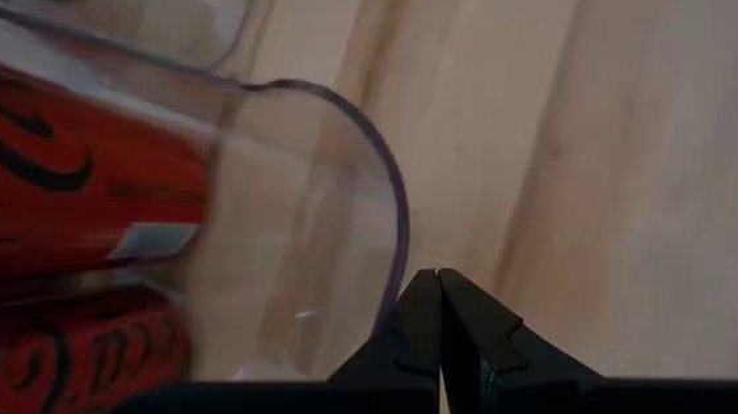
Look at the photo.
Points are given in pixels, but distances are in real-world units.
<question>If I drew a straight line from the spot at (627, 368) to the spot at (593, 56), how long would it be? Tell me briefly.</question>
<answer>It's about 13.2 centimeters.</answer>
<question>I'd like to know which is nearer the camera: the spot at (299, 28) or the spot at (593, 56). Tell me briefly.</question>
<answer>Closer: the spot at (593, 56)</answer>
<question>Determine the distance from the spot at (299, 28) to the spot at (118, 304). Tell me briefly.</question>
<answer>Roughly 14.9 centimeters in a straight line.</answer>
